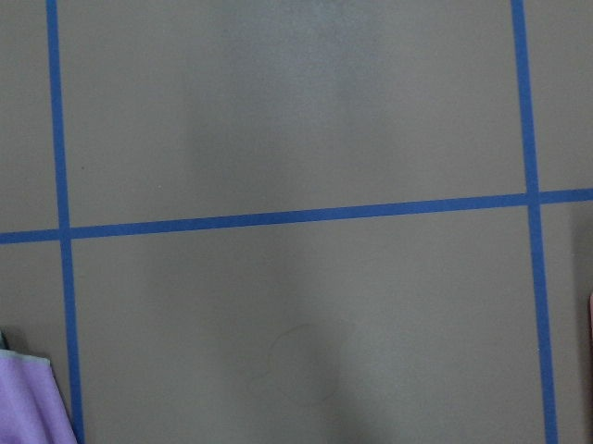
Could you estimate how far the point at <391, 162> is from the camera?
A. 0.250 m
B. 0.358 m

B.

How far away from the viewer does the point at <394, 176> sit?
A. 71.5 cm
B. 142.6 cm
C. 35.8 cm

C.

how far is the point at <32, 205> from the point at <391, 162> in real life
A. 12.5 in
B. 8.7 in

A.

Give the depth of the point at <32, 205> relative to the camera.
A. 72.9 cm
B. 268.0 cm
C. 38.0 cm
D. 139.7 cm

C.

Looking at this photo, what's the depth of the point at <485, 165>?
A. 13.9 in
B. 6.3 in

A.

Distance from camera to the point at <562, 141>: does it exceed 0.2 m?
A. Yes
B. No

A.

